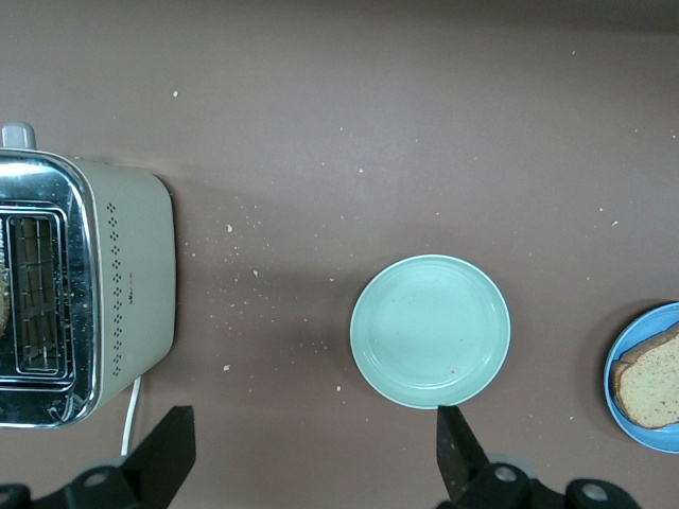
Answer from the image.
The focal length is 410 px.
> In terms of distance from the camera, does pixel <429, 340> exceed pixel <483, 480>?
yes
> What's the distance to pixel <230, 23> from the camera position?
The camera is 488 millimeters from pixel <230, 23>.
> Who is nearer to the camera, pixel <58, 374> or pixel <296, 77>?
Pixel <58, 374> is closer.
> What's the as-the-crow-flies distance from pixel <566, 68> to pixel <296, 77>?
Around 322 millimeters.
> How far back from the lens is pixel <566, 68>?
Its depth is about 485 millimeters.
